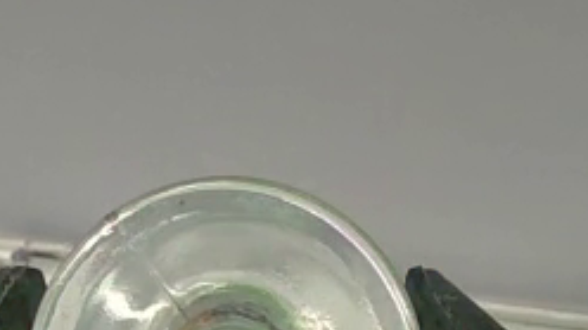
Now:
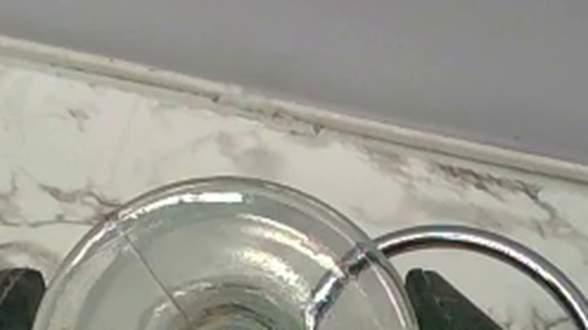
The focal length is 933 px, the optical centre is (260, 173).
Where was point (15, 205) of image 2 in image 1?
out of view
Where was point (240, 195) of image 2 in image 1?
moved
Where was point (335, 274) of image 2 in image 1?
moved
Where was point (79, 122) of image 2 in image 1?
out of view
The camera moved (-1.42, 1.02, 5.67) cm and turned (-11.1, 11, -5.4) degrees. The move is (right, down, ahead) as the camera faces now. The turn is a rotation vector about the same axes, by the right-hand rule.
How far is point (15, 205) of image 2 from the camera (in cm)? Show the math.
Same point in image 1: out of view, so can't triangulate
Depth ~ 52.6 cm
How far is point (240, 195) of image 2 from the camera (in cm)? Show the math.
Same point in image 1: it moved, so can't triangulate
Depth ~ 13.3 cm
